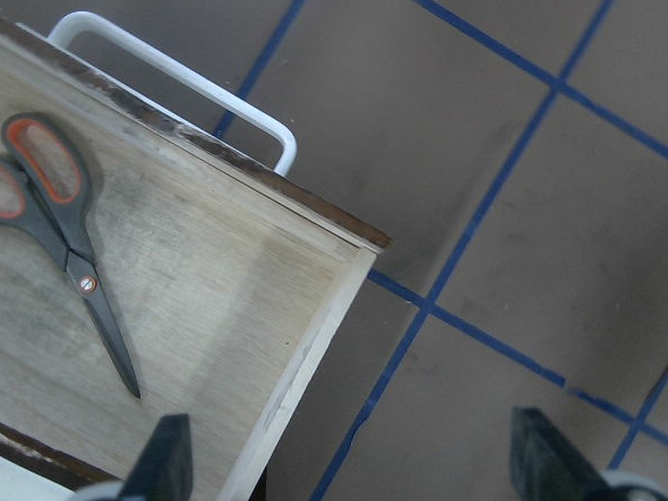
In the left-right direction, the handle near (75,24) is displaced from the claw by 154 mm left.
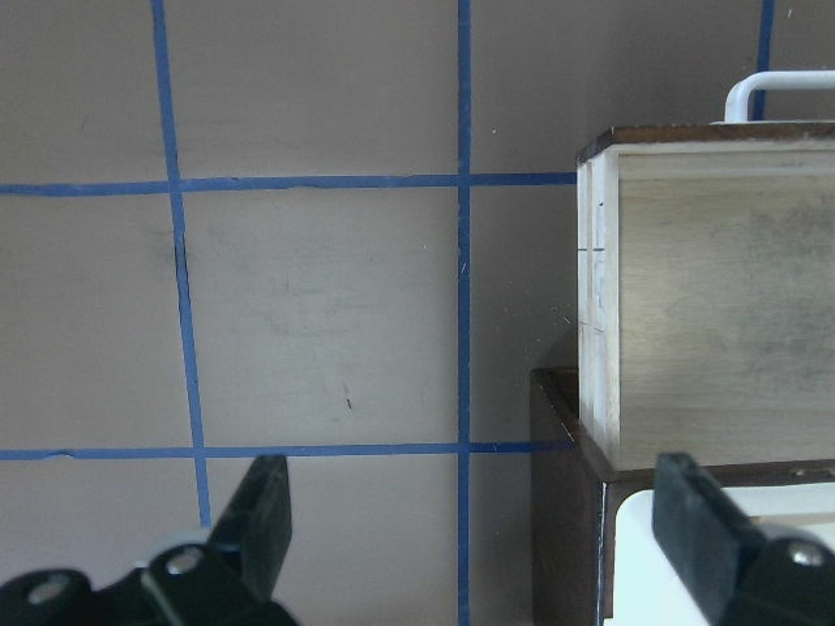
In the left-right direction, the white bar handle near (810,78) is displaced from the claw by 208 mm right.
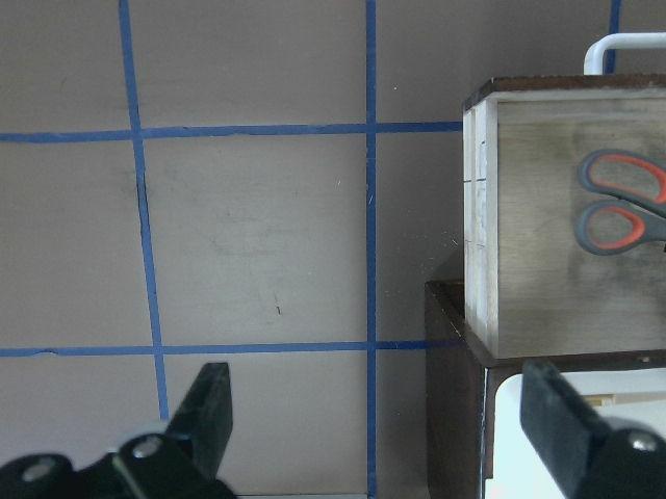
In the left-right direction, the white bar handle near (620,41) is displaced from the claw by 183 mm right.
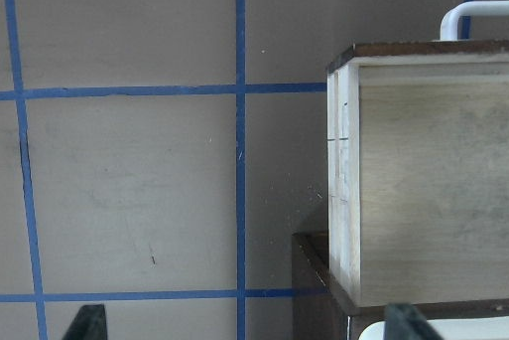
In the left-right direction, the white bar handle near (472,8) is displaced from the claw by 181 mm right.
